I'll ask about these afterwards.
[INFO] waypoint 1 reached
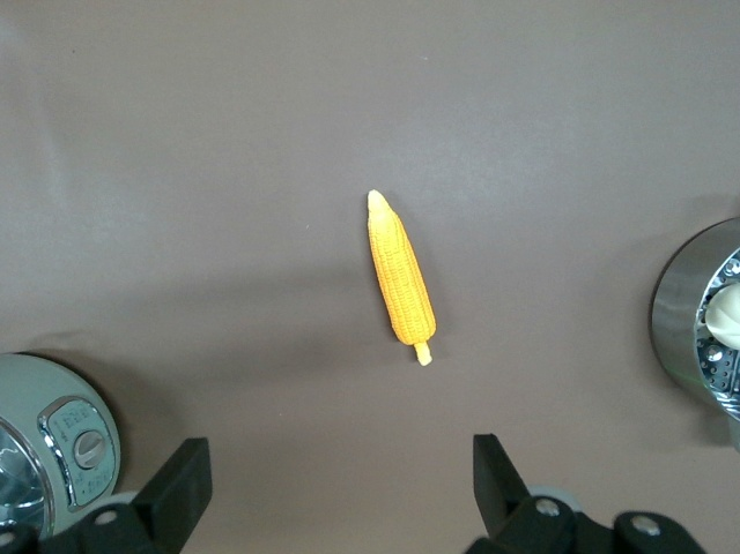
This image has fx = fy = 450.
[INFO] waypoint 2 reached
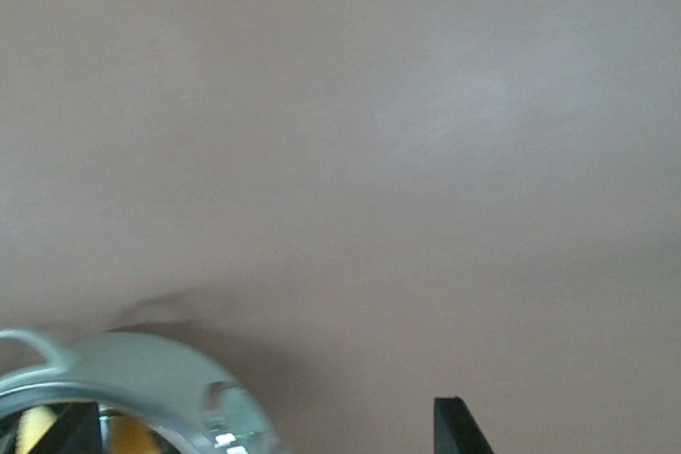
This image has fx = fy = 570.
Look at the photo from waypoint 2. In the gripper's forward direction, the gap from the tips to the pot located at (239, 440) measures 7.9 inches.
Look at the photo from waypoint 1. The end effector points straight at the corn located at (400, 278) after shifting 1.8 inches to the right and 0.8 inches up.
